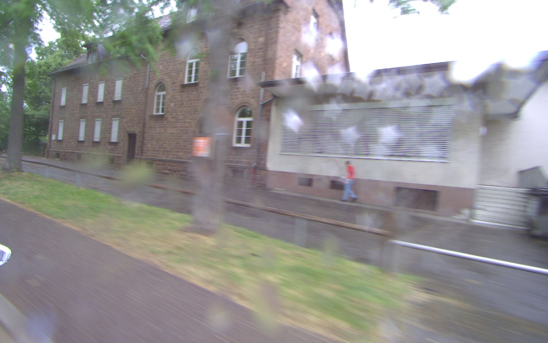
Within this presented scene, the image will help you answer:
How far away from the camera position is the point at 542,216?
760 centimetres

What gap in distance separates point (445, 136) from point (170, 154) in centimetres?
1594

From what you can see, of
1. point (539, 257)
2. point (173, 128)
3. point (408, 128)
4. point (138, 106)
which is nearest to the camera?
point (539, 257)

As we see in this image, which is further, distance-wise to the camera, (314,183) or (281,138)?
(281,138)

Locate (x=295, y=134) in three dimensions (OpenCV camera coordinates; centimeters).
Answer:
(103, -216, 1408)

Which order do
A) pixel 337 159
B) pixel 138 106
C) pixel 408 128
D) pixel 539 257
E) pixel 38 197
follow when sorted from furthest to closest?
pixel 138 106 > pixel 337 159 > pixel 408 128 > pixel 38 197 > pixel 539 257

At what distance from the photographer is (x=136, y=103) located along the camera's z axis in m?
21.3

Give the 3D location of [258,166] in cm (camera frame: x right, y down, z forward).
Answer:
(-88, -63, 1507)

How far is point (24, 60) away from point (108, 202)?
4.89 metres

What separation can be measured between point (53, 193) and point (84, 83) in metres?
23.0

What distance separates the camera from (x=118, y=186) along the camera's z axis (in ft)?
35.4

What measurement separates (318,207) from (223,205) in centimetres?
608

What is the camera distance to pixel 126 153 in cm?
2188

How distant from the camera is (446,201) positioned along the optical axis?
1063 centimetres

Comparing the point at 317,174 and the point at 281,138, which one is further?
the point at 281,138

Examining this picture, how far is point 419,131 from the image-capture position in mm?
11195

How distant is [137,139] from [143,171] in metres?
2.53

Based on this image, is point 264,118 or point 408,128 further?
point 264,118

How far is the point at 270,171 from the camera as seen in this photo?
1479 cm

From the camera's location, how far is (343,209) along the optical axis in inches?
402

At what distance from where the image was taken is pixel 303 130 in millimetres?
13902

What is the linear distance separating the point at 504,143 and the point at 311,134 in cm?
936

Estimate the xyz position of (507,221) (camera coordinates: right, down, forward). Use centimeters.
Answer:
(751, 132, 910)
